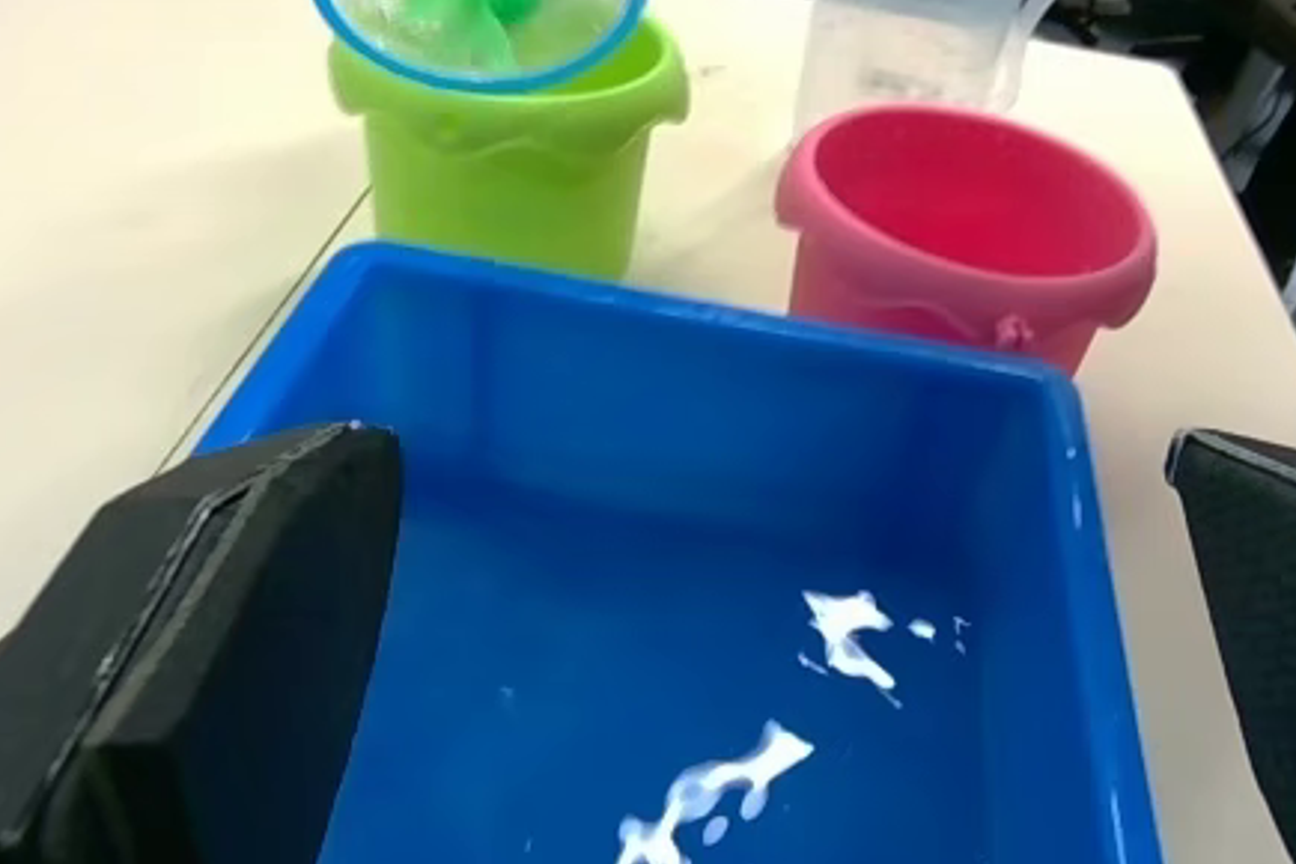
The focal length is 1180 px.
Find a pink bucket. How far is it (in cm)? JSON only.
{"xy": [886, 177], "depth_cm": 41.1}
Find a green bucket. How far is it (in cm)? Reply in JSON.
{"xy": [528, 177], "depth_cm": 36.3}
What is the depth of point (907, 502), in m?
0.320
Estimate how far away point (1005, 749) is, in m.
0.265
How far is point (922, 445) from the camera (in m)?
0.311
